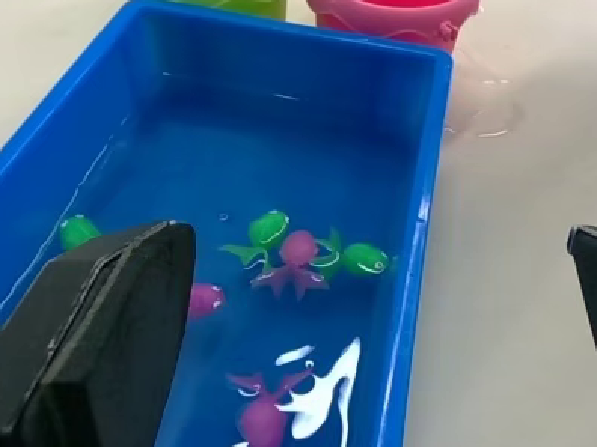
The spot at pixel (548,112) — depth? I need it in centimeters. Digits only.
41.8
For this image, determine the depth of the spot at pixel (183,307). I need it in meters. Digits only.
0.095
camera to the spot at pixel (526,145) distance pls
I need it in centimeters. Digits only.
39.2
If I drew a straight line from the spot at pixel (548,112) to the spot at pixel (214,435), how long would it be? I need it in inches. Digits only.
12.8
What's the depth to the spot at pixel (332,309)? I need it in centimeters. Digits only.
28.4
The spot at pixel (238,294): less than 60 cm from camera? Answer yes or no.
Yes
